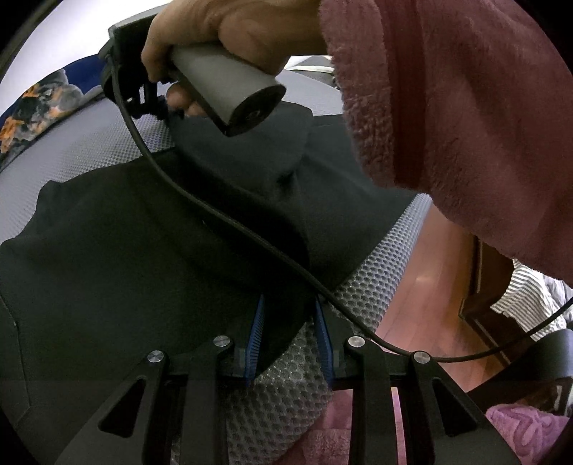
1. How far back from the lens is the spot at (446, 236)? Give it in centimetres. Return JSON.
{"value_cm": 127}
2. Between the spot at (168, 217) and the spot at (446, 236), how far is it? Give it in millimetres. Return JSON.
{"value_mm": 1651}
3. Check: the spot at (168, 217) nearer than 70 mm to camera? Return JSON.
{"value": false}
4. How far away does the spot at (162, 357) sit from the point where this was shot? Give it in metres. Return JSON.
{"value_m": 0.06}
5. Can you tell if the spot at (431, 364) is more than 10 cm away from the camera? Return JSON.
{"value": false}
